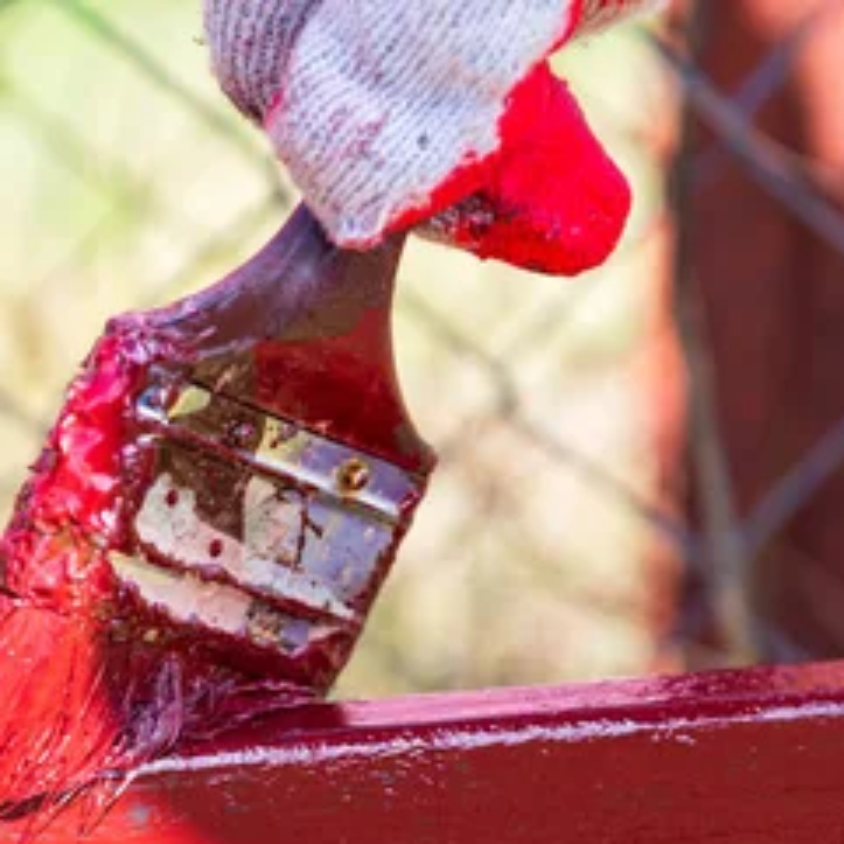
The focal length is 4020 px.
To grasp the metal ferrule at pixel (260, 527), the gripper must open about 4.7 cm.
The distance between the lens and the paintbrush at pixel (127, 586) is 62.1 cm.
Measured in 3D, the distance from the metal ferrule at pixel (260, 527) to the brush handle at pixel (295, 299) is 3.6 cm.
